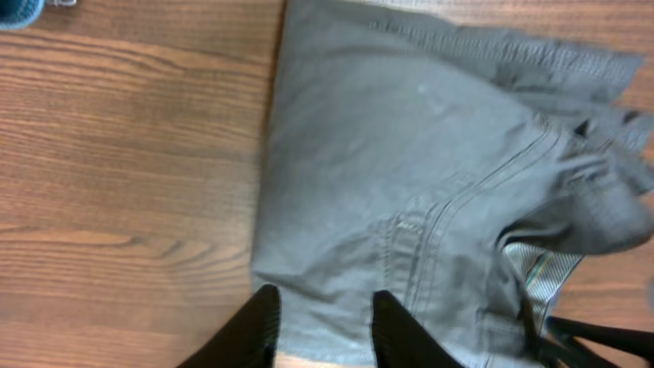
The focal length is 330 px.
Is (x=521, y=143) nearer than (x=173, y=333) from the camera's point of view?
Yes

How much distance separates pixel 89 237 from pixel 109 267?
34mm

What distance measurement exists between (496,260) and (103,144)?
32.3 cm

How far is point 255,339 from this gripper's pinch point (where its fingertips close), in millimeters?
30

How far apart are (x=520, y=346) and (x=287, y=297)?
0.593ft

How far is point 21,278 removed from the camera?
1.021 feet

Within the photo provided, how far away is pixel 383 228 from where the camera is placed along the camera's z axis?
0.257 m

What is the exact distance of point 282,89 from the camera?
9.28 inches

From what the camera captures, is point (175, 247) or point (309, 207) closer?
point (309, 207)

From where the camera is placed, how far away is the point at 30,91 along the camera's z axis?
237mm

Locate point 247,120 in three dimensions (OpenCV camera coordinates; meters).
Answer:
(-0.060, -0.049, 0.249)

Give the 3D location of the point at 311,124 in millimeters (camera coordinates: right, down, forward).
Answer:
(-12, -43, 238)

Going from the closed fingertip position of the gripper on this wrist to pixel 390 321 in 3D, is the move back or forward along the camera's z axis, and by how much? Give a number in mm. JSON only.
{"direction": "back", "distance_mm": 23}

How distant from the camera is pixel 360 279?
0.264 metres

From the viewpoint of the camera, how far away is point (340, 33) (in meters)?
0.223

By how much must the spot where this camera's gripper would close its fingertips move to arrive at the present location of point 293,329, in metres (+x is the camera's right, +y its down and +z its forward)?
(-0.028, 0.085, 0.177)

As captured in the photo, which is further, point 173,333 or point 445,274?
point 173,333

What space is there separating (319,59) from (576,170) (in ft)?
0.652

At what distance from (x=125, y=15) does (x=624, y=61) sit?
0.347 metres

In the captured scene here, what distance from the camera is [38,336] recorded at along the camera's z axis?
0.345 metres

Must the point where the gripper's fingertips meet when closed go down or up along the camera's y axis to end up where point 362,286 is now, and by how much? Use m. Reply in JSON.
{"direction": "down", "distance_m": 0.047}

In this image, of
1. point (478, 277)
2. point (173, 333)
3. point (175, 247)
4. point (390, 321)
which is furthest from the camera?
point (173, 333)

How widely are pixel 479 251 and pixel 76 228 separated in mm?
344

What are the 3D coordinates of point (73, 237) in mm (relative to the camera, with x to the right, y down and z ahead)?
(-227, 47, 292)

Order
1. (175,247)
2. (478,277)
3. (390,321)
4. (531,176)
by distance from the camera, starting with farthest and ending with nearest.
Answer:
(175,247) → (478,277) → (531,176) → (390,321)

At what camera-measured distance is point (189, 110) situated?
0.245m

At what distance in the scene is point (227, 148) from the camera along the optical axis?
25.8 centimetres
